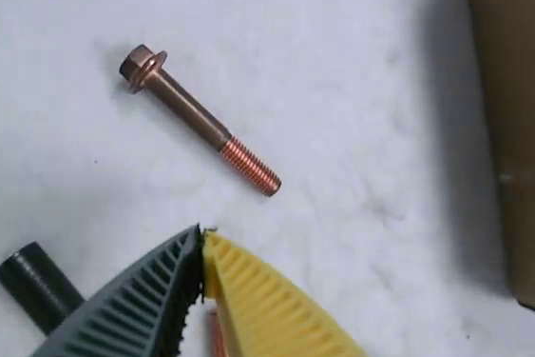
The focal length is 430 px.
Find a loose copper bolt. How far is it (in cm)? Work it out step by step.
Position in the image: (198, 118)
Edge pixels: (131, 51), (255, 188)
Size in the image = sqrt((255 - 131)^2 + (188 - 51)^2) = 185 px
True size: about 7.1 cm
Distance from the camera = focal length * true size / size in the image = 430 * 7.1 / 185 = 16.5 cm
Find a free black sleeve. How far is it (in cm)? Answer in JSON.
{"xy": [36, 287], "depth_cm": 15.3}
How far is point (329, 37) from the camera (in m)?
0.176
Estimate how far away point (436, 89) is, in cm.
18.0
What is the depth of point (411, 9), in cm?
17.9
